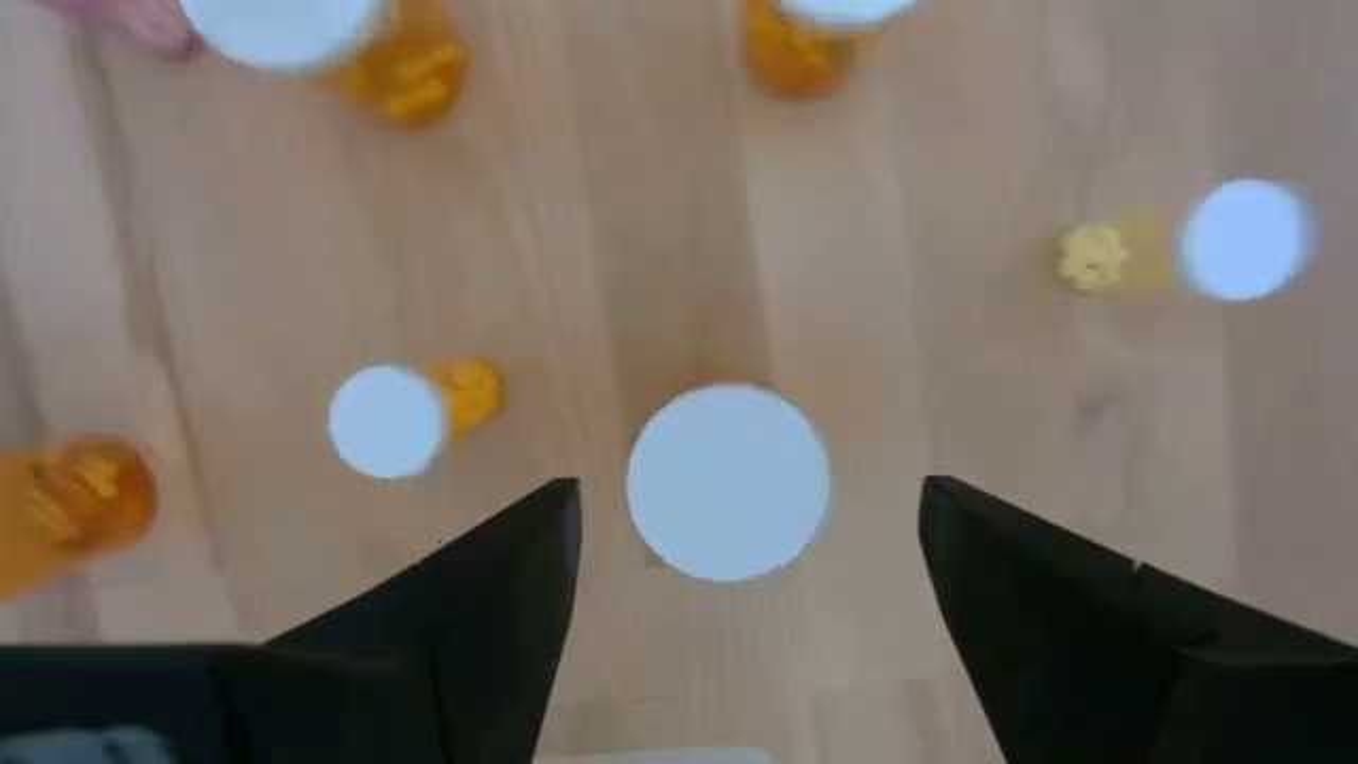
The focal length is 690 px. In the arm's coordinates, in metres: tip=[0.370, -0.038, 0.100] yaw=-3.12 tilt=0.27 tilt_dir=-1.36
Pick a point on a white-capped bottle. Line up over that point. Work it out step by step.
White-capped bottle: pixel (726, 482)
Where the gripper would land: (741, 453)
Gap right in the picture ≈ -0.003 m
Gap up in the picture ≈ -0.007 m
Picture right, in the arm's axes = (cos(yaw), sin(yaw)) = (cos(-3.12), sin(-3.12)) = (-1.000, -0.022)
Picture up, in the arm's axes = (-sin(yaw), cos(yaw)) = (0.022, -1.000)
Move = gap right × picture right + gap up × picture up = -0.003 × (-1.000, -0.022) + (-0.007) × (0.022, -1.000) = (0.003, 0.007) m
Target = tip + move = (0.370, -0.038) + (0.003, 0.007) = (0.373, -0.031) m
Distance to move = √(0.003² + 0.007²) = 0.008 m
Lined up before moving (within 0.02 m)? 0.008 < 0.02, so yes
